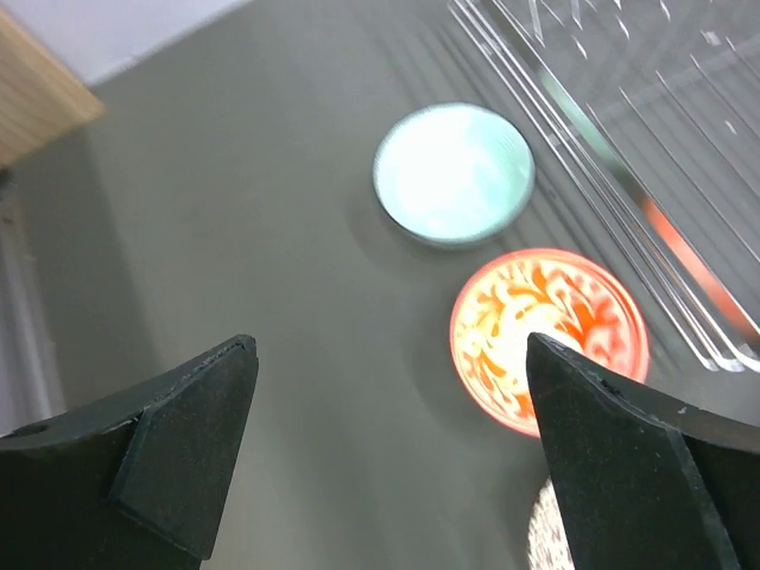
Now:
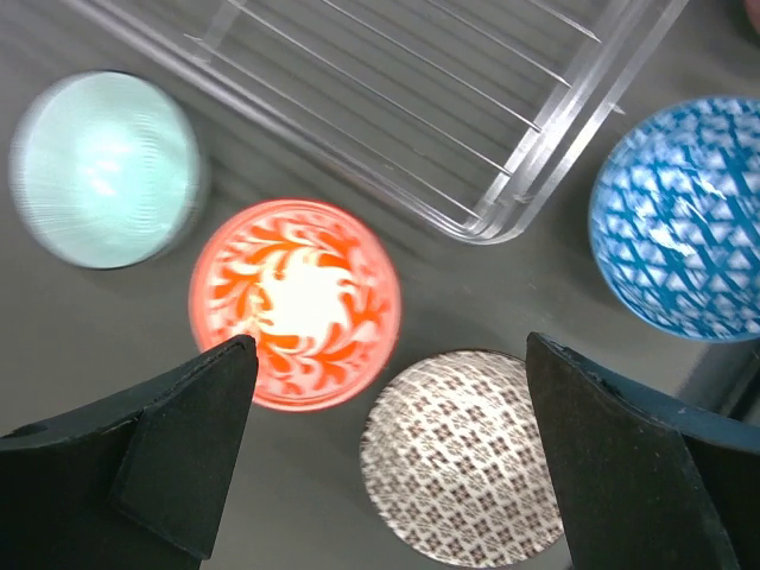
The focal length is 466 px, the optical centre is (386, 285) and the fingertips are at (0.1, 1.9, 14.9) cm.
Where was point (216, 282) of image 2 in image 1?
[485, 290]
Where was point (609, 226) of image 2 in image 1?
out of view
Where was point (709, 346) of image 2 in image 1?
out of view
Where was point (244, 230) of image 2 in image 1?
[530, 263]
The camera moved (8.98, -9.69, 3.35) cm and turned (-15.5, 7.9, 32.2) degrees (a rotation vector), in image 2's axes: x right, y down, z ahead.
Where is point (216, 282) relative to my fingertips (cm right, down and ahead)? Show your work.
Match in image 1: (485, 290)
Lens distortion: small
With the camera's turn undone = (485, 290) rotated by (15.5, -7.9, -32.2) degrees = (377, 131)
Disparity in x = 377 − 216 = 161 px
Pixels from centre = 377 − 386 = -9 px
Depth = (focal length × move right − pixels from centre × move ahead) ÷ disparity = (466 × 8.98 − (-9) × 3.35) ÷ 161 = (4184.68 − (-30.15)) ÷ 161 = 4214.83 ÷ 161 = 26.2 cm
Right of the camera = (x − centre x) × depth ÷ focal length = (216 − 386) × 26.2 ÷ 466 = -9.6 cm
Down from the camera = (y − centre y) × depth ÷ focal length = (282 − 285) × 26.2 ÷ 466 = -0.2 cm
From the fingertips = (right, down, depth) − fingertips = (-9.6, -0.2, 26.2) − (0.1, 1.9, 14.9) = (-9.7, -2.1, 11.3) cm
Between the fingers? no
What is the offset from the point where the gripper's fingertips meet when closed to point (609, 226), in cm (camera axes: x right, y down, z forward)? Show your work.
Match in image 1: out of view, so can't triangulate
Depth ≈ 23.8 cm
Right of the camera = (x − centre x) × depth ÷ focal length = (609 − 386) × 23.8 ÷ 466 = 11.4 cm
Down from the camera = (y − centre y) × depth ÷ focal length = (226 − 285) × 23.8 ÷ 466 = -3.0 cm
From the fingertips = (right, down, depth) − fingertips = (11.4, -3.0, 23.8) − (0.1, 1.9, 14.9) = (11.3, -4.9, 8.9) cm
Between the fingers? no
